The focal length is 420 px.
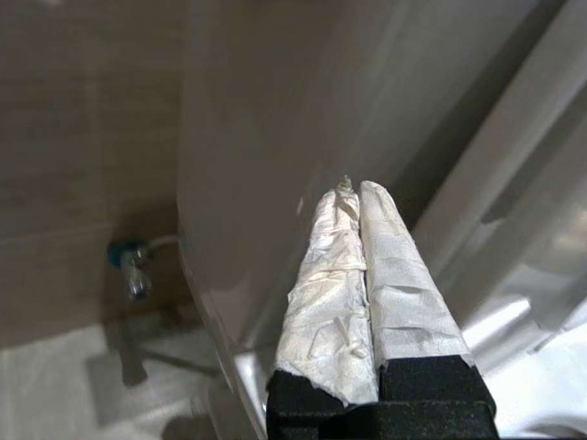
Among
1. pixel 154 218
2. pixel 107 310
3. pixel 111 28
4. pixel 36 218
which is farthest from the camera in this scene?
pixel 107 310

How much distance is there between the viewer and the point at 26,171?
1.407 ft

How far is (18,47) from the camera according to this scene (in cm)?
34.7

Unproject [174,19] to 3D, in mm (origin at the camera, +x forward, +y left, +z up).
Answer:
(383, 106, 180)

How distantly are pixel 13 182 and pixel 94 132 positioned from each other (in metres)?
0.093

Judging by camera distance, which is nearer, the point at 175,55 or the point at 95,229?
the point at 175,55

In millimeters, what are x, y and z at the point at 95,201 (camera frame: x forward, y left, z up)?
(496, 228, 21)

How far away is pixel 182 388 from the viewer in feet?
2.315

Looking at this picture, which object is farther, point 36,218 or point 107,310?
point 107,310

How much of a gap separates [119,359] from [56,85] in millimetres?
491

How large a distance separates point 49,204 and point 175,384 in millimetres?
383

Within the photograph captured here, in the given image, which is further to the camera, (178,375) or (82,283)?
(178,375)

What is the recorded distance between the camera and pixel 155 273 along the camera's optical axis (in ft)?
2.191

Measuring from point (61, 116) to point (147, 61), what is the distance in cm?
9.7

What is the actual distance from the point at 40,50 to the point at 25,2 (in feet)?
0.124

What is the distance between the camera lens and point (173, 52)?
40.3cm

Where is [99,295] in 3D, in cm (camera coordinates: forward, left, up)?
(64.4, 29.2, -11.5)

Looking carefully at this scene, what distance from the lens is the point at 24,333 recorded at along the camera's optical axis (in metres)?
0.624

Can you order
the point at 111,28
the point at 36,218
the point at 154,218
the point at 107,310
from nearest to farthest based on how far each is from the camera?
the point at 111,28 < the point at 36,218 < the point at 154,218 < the point at 107,310

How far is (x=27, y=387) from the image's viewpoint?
64.8 centimetres

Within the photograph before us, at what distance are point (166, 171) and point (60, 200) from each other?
0.117 m

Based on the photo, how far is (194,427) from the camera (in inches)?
26.41

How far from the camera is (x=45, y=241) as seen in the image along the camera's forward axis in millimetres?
507
